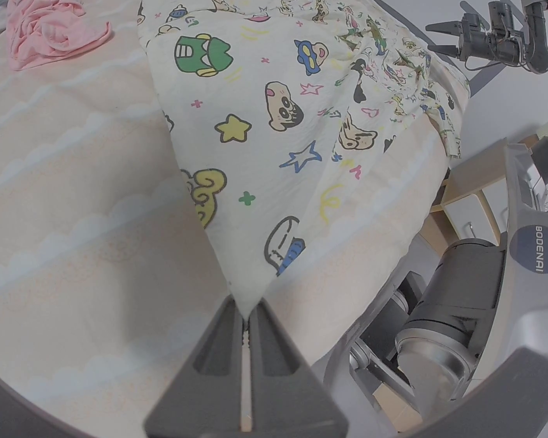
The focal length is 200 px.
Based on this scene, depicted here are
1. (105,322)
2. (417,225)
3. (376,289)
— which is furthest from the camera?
(417,225)

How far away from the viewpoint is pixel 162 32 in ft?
0.438

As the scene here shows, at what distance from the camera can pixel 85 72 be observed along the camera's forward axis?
0.107 m

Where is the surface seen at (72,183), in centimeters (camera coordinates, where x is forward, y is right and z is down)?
(9.1, -13.1, -1.9)

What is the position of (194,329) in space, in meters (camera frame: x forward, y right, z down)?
(0.101, -0.042, 0.063)

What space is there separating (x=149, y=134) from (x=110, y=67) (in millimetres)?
104

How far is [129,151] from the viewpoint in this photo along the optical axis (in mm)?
109

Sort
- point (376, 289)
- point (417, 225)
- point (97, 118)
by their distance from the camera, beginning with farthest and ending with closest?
point (417, 225)
point (376, 289)
point (97, 118)

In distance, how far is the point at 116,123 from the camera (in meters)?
0.110

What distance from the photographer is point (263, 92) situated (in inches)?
5.67

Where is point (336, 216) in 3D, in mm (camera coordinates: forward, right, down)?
(146, 46, -1)

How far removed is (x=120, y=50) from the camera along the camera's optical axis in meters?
0.124

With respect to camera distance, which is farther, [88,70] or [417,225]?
[417,225]

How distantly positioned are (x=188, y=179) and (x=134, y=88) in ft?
0.347

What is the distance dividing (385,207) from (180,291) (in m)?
0.171

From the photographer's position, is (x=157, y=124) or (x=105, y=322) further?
(x=157, y=124)

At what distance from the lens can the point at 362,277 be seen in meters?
0.151

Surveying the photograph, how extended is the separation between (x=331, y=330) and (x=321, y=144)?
0.134 metres

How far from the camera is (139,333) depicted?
0.089m

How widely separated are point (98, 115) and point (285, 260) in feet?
0.575

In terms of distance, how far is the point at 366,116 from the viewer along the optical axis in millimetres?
190

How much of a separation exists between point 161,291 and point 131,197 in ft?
0.195
